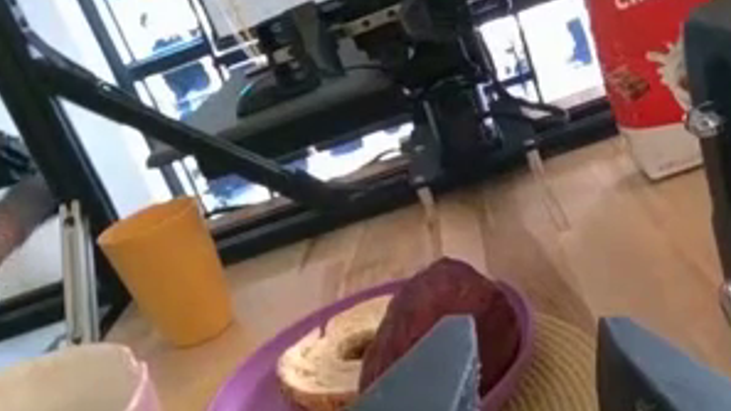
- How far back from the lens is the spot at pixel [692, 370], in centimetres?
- 8.1 centimetres, roughly.
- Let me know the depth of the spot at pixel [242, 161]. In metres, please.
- 0.782 metres or so.
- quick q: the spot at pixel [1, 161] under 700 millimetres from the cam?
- No.
